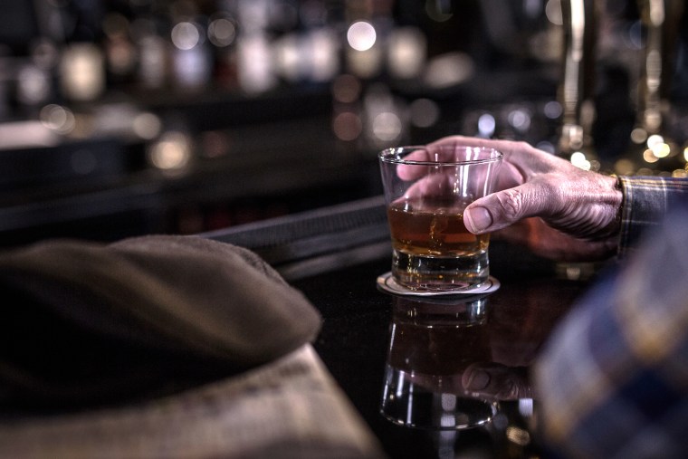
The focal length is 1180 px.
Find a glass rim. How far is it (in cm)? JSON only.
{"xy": [398, 150], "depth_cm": 91.5}
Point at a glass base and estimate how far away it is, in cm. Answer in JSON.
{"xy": [440, 271], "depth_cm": 85.9}
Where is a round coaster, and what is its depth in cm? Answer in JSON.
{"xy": [404, 291], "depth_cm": 86.5}
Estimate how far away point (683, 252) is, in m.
0.585
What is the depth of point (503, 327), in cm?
80.4
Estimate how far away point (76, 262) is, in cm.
68.6
